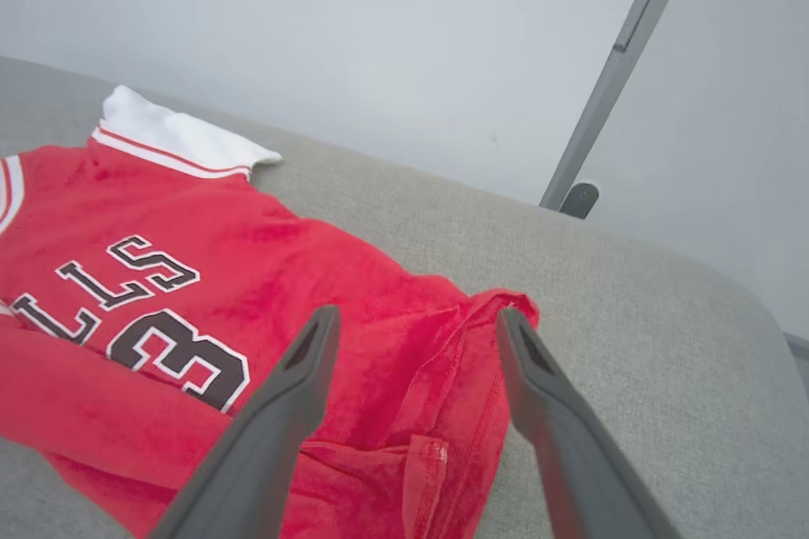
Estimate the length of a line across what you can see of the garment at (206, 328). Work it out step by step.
Real span ≈ 20.2 cm
Opposite edges: (106, 509), (277, 202)
Span in pixels = sqrt((277 - 106)^2 + (509 - 202)^2) = 351 px
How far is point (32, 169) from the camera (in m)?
0.30
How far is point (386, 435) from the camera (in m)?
0.21
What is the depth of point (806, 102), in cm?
44.1
